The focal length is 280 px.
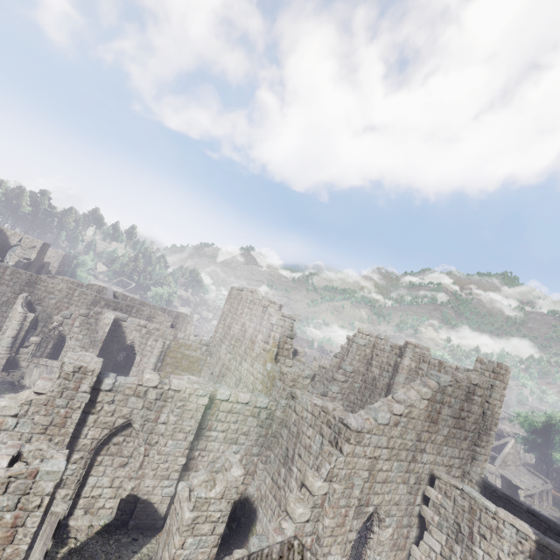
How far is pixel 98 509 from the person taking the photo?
1157 cm

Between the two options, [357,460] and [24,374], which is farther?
[24,374]

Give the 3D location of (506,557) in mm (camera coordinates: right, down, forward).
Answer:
(8255, 10139, 10219)

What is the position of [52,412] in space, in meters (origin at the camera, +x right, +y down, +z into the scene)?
(-8.35, 4.86, 10.26)

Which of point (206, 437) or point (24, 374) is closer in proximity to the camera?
point (206, 437)

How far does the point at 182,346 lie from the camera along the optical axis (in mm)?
26344

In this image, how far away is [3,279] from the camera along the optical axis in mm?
23141

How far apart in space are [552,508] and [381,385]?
3316cm

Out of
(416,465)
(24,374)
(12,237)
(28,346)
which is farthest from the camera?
(12,237)

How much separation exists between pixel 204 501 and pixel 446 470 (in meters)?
12.6

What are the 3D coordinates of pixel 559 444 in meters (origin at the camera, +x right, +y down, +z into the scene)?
(41.09, 24.24, 41.16)

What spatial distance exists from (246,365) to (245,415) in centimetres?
651

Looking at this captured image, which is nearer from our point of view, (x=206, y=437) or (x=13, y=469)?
(x=13, y=469)

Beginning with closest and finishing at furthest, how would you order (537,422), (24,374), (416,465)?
(416,465) < (24,374) < (537,422)

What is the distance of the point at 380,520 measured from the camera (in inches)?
477

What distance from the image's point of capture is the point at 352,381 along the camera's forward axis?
2317 cm

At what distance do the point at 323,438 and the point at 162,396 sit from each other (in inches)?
285

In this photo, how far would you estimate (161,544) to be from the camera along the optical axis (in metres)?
8.38

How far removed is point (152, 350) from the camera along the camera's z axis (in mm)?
24953

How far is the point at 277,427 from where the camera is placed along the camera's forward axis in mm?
14711

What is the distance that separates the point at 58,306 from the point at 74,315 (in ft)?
12.6

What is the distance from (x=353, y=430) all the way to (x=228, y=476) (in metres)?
5.12

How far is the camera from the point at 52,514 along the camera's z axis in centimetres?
555
